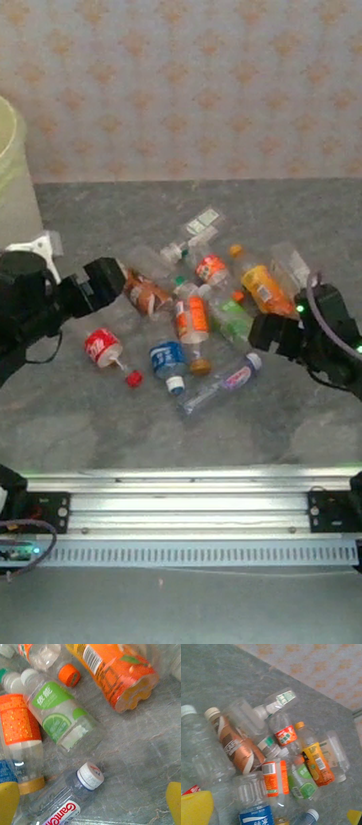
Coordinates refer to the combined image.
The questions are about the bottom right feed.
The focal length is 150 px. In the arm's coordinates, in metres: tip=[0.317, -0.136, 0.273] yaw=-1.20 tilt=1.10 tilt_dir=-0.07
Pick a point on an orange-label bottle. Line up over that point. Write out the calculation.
Orange-label bottle: at (275, 778)
Spot straight below the gripper: (194, 809)
Error right in the image ≈ 0.134 m
Error up in the image ≈ 0.065 m
Image right, in the arm's axes = (cos(yaw), sin(yaw)) = (cos(-1.20), sin(-1.20)) = (0.362, -0.932)
Image up, in the arm's axes = (-sin(yaw), cos(yaw)) = (0.932, 0.362)
Move = error right × image right + error up × image up = 0.134 × (0.362, -0.932) + 0.065 × (0.932, 0.362) = (0.109, -0.101) m
Goal = tip + move = (0.317, -0.136) + (0.109, -0.101) = (0.426, -0.237) m
Length of the move = √(0.109² + (-0.101)²) = 0.149 m
Lined up before the move (within 0.02 m)? 0.149 ≥ 0.02, so no
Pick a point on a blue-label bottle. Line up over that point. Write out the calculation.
Blue-label bottle: at (256, 819)
Spot straight below the gripper: (194, 809)
Error right in the image ≈ 0.092 m
Error up in the image ≈ -0.014 m
Image right, in the arm's axes = (cos(yaw), sin(yaw)) = (cos(-1.20), sin(-1.20)) = (0.362, -0.932)
Image up, in the arm's axes = (-sin(yaw), cos(yaw)) = (0.932, 0.362)
Move = error right × image right + error up × image up = 0.092 × (0.362, -0.932) + (-0.014) × (0.932, 0.362) = (0.020, -0.091) m
Goal = tip + move = (0.317, -0.136) + (0.020, -0.091) = (0.337, -0.227) m
Length of the move = √(0.020² + (-0.091)²) = 0.093 m
Lined up before the move (within 0.02 m)? 0.093 ≥ 0.02, so no
